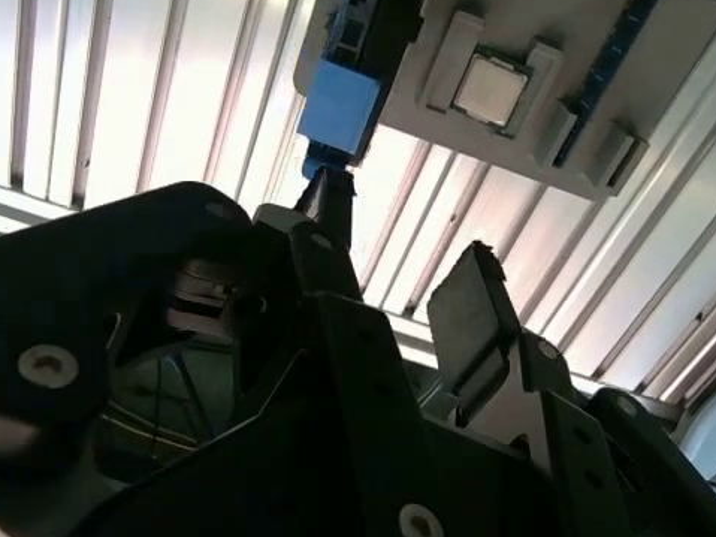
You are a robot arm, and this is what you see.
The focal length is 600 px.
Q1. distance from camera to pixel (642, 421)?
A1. roughly 11.0 cm

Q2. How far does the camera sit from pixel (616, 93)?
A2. roughly 33.6 cm

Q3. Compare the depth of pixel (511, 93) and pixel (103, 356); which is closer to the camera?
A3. pixel (103, 356)

